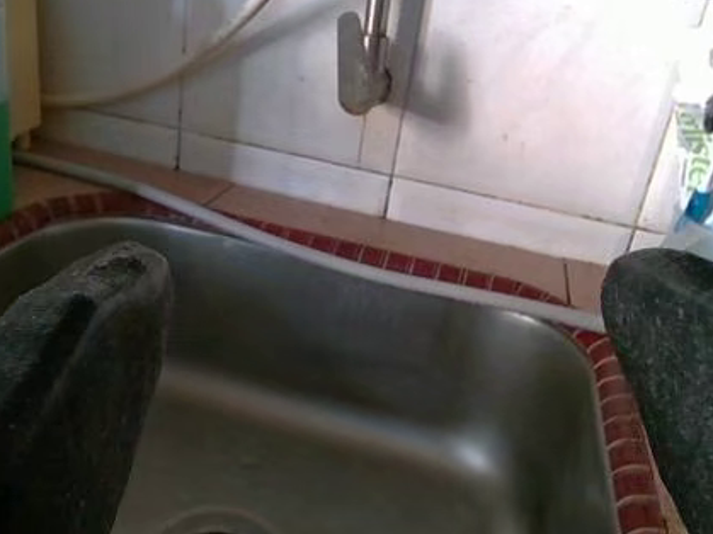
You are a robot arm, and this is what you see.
Query: Along the viewing direction, how far away is the spot at pixel 353,266, in centimeters?
Result: 49.0 centimeters.
Query: how far is it the spot at pixel 346,56 to the spot at pixel 644,227
(Unit: centimeters)
Result: 26.5 centimeters.
Query: depth of the spot at pixel 201,233
(Unit: centimeters)
Result: 50.9 centimeters.
